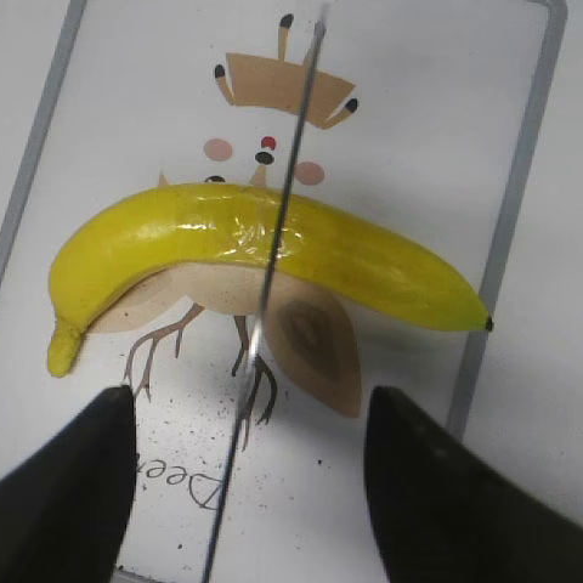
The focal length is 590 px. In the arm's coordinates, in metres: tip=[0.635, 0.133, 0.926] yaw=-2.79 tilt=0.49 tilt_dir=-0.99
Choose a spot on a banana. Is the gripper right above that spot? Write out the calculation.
Banana: pixel (160, 227)
Going straight down, the gripper lands at: (282, 385)
Offset right in the image ≈ -0.047 m
Offset up in the image ≈ 0.064 m
Image right, in the arm's axes = (cos(yaw), sin(yaw)) = (cos(-2.79), sin(-2.79)) = (-0.939, -0.344)
Image up, in the arm's axes = (-sin(yaw), cos(yaw)) = (0.344, -0.939)
Move = offset right × image right + offset up × image up = -0.047 × (-0.939, -0.344) + 0.064 × (0.344, -0.939) = (0.066, -0.044) m
Target = tip + move = (0.635, 0.133) + (0.066, -0.044) = (0.701, 0.089) m
Length of the move = √(0.066² + (-0.044)²) = 0.079 m
Lined up (within 0.02 m)? 0.079 ≥ 0.02, so no
